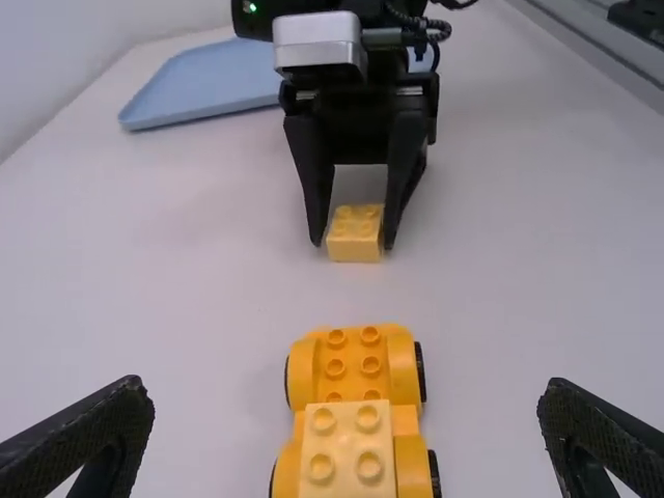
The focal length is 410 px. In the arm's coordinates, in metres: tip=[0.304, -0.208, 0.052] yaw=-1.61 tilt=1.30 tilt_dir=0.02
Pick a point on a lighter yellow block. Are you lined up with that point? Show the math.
Lighter yellow block: at (348, 451)
Where the gripper would land, going straight down: (380, 478)
Offset right in the picture ≈ -0.010 m
Offset up in the picture ≈ 0.010 m
Picture right, in the arm's axes = (cos(yaw), sin(yaw)) = (cos(-1.61), sin(-1.61)) = (-0.039, -0.999)
Picture up, in the arm's axes = (-sin(yaw), cos(yaw)) = (0.999, -0.039)
Move = offset right * picture right + offset up * picture up = -0.010 * (-0.039, -0.999) + 0.010 * (0.999, -0.039) = (0.010, 0.010) m
New position = tip + move = (0.304, -0.208) + (0.010, 0.010) = (0.314, -0.198) m
Distance to move = sqrt(0.010^2 + 0.010^2) = 0.014 m
Lined up (within 0.02 m)? 0.014 < 0.02, so yes
